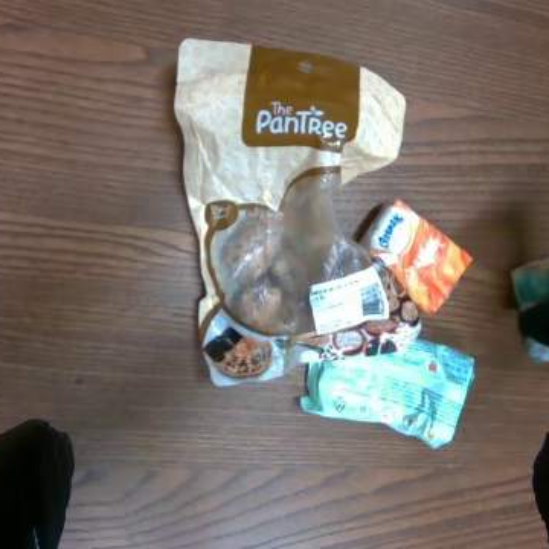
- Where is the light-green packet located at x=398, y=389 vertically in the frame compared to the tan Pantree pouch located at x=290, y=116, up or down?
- down
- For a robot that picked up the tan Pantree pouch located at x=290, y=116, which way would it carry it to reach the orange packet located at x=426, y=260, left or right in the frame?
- right
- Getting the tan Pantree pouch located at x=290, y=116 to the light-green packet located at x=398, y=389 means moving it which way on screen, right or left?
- right
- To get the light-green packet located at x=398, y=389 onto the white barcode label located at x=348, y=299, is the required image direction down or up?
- up
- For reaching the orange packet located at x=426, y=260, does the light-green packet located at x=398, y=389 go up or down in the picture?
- up
